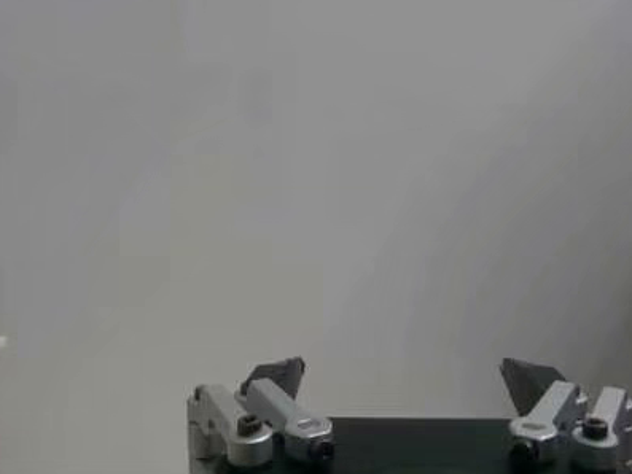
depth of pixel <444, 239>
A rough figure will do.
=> 69 cm.
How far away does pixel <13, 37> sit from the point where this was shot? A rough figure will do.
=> 67 cm.
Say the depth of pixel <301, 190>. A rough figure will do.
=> 68 cm.
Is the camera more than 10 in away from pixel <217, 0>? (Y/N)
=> Y.
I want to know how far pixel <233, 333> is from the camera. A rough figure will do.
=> 66 cm.
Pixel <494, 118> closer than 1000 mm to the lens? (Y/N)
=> Y.
